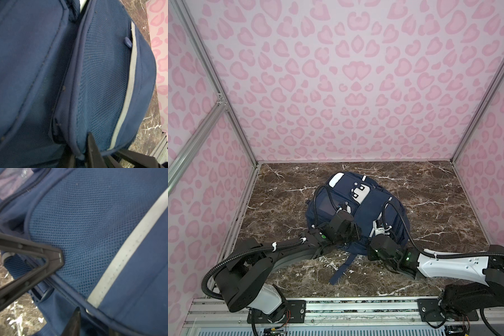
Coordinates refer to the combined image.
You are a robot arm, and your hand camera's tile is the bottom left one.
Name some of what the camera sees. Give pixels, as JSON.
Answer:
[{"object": "grey window pocket", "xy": [10, 184]}]

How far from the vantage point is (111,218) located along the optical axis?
8.5 centimetres

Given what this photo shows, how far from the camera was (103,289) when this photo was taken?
0.066m

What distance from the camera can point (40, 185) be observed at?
121 mm

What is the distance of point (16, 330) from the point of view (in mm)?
188

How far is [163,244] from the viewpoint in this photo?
0.185ft

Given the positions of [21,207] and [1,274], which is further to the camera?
[1,274]

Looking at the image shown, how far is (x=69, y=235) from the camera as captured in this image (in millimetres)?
96

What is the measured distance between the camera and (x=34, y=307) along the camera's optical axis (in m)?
0.188

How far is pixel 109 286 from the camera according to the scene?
6.4 cm

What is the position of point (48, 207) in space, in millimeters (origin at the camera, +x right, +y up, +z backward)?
(-37, 45, -105)

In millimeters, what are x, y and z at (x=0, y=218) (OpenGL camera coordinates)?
(-100, 39, -125)

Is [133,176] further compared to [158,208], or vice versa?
[133,176]

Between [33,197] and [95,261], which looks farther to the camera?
[33,197]

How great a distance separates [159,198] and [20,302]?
0.879ft

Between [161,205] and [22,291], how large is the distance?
0.117m

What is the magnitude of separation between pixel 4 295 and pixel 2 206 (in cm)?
12.1

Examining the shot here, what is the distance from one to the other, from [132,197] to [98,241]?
0.051m
